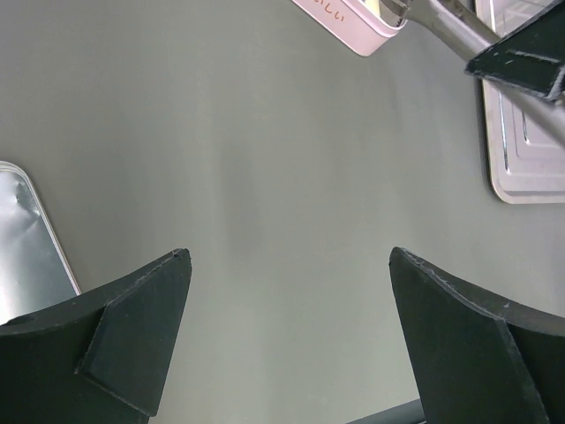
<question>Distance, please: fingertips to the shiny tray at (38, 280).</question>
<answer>Close to 236 mm.</answer>
